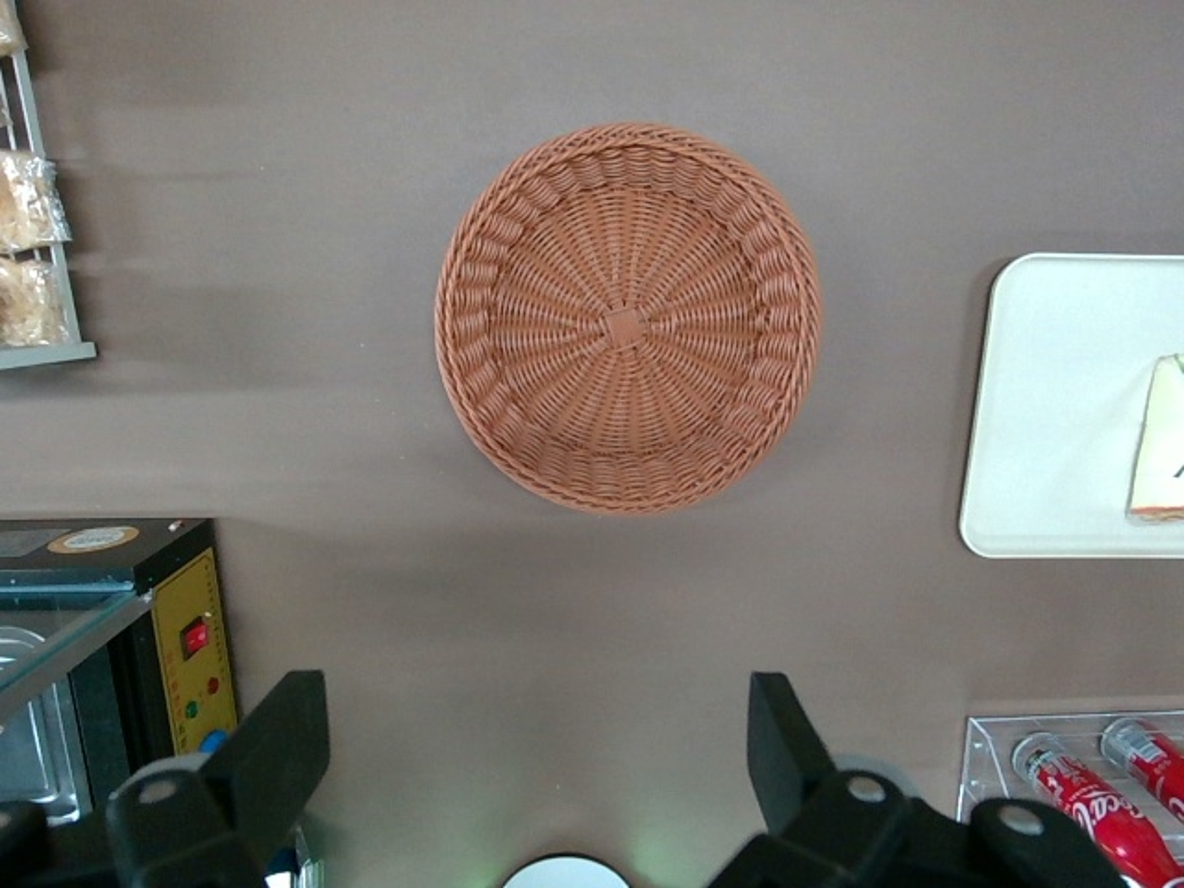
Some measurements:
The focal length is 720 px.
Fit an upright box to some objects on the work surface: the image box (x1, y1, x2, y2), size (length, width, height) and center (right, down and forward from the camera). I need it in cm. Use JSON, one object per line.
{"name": "round wicker basket", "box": [435, 124, 821, 512], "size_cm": [28.3, 28.2, 5.8], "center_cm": [2.8, -9.2, 57.0]}

